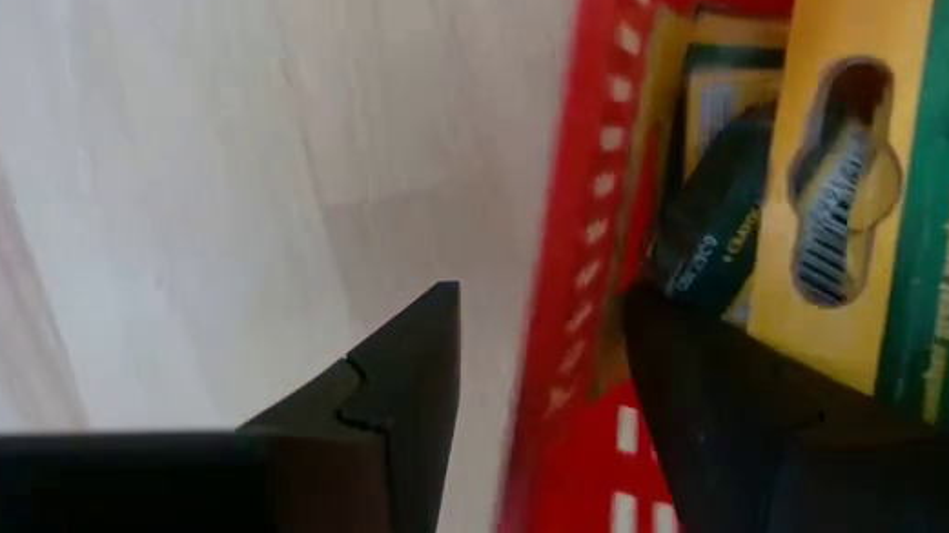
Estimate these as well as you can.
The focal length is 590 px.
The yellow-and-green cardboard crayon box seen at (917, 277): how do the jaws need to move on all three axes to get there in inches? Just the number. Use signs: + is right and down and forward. (+1.6, -0.9, -1.2)
